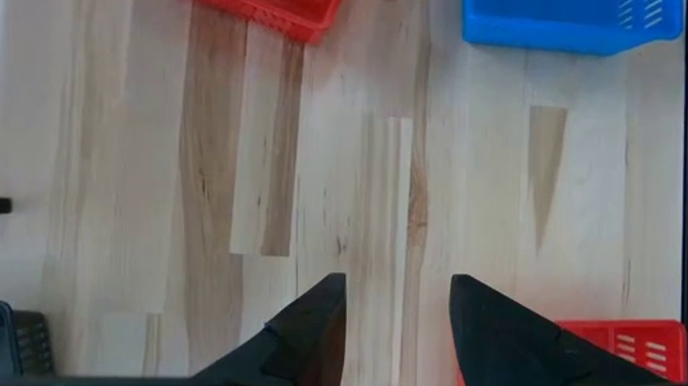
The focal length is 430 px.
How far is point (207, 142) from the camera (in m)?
0.326
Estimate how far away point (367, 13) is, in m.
0.342
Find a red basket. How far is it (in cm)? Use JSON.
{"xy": [647, 341], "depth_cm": 30.4}
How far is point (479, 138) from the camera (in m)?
0.344
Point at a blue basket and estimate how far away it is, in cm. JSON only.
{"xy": [539, 7], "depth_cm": 35.2}
